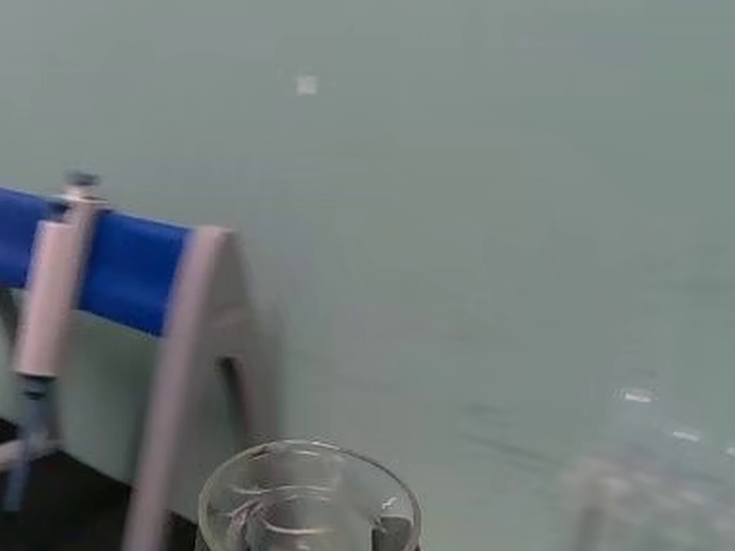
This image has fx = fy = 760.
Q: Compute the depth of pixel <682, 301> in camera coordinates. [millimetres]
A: Somewhere near 392 millimetres.
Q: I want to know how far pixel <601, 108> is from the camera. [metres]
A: About 0.398 metres from the camera.
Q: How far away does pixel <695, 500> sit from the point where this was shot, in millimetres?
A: It's about 377 millimetres away.
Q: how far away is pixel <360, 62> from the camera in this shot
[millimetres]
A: 468 millimetres, roughly.
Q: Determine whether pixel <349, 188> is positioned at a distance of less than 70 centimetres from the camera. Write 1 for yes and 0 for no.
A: 1
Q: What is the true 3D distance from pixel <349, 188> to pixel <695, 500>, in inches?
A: Looks like 10.2 inches.
